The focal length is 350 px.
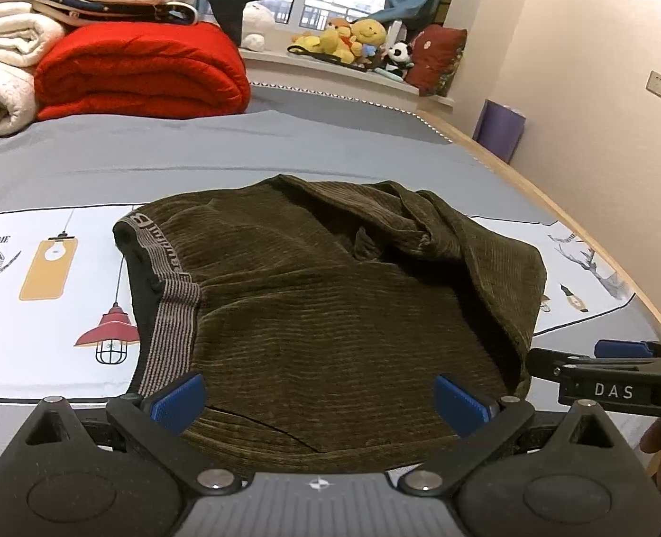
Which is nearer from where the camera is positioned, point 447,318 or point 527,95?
point 447,318

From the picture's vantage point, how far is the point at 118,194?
0.47 m

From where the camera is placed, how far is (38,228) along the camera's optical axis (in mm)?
362

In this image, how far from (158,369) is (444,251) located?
1.126 ft

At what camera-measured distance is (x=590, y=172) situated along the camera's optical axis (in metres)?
1.10

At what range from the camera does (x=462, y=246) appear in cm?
43.5

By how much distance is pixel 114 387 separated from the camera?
0.24m

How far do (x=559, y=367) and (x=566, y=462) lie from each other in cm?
13.6

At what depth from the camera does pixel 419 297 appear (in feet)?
1.41

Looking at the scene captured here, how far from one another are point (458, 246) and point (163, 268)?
35.3cm

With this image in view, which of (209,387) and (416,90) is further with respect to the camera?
(416,90)

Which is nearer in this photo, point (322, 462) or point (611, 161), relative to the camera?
point (322, 462)

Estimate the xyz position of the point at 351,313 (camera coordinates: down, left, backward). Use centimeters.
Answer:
(4.8, -2.2, -37.4)

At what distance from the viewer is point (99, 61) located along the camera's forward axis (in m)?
0.61

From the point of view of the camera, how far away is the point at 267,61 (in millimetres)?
1251

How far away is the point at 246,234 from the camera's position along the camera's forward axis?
420 millimetres

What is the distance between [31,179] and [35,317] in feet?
1.23

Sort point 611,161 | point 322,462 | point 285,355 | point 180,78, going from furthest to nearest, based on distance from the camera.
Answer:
point 611,161, point 180,78, point 285,355, point 322,462

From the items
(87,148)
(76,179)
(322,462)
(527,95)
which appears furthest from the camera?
(527,95)

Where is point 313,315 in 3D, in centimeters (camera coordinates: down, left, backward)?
(4.8, 1.7, -35.7)

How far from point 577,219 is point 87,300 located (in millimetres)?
1565

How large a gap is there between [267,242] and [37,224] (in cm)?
34.5

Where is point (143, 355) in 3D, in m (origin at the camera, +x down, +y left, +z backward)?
(0.069, 0.152, -0.252)
